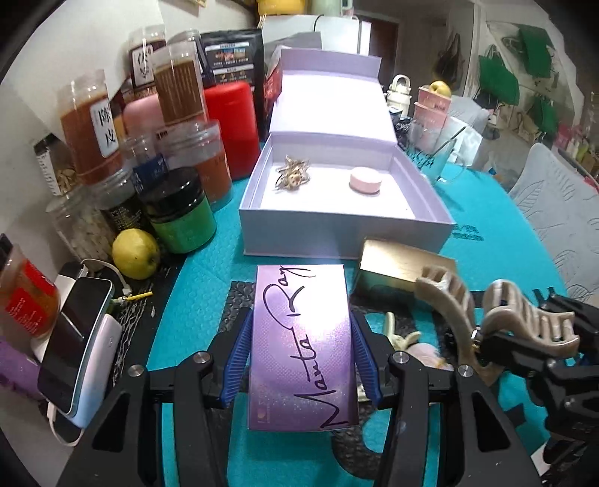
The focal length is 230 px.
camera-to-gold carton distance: 185 mm
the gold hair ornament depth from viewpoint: 306 mm
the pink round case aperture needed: 47 mm
